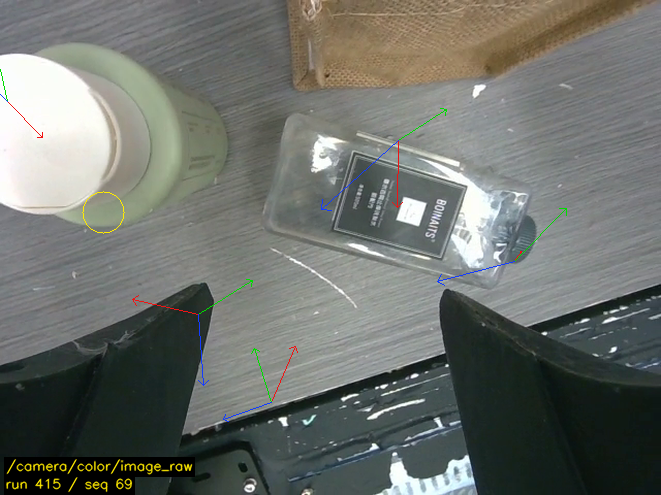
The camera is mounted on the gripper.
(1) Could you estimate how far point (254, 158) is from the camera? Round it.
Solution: 28cm.
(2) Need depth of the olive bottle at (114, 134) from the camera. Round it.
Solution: 13cm.
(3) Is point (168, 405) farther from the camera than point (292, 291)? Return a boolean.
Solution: False
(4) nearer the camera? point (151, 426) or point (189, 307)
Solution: Point (151, 426).
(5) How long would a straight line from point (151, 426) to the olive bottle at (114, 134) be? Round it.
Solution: 9cm.
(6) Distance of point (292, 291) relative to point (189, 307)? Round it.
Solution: 18cm.
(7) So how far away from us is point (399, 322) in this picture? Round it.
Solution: 32cm.
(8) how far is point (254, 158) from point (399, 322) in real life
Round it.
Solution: 17cm.
